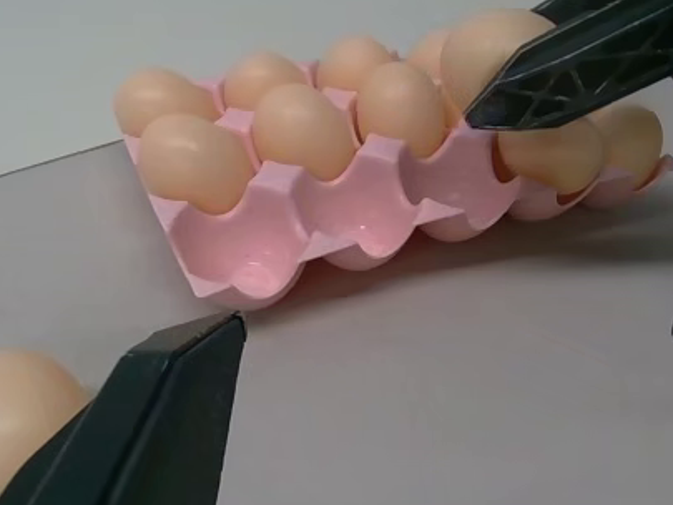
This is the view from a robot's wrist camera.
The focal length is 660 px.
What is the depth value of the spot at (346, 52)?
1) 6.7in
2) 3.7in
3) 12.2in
3
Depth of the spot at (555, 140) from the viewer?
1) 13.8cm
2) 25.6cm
2
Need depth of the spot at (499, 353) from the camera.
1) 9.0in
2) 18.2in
1
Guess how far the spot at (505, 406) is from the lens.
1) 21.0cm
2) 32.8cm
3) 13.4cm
1
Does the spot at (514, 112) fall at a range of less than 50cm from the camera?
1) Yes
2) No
1
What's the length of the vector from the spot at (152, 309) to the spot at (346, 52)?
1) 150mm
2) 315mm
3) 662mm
1
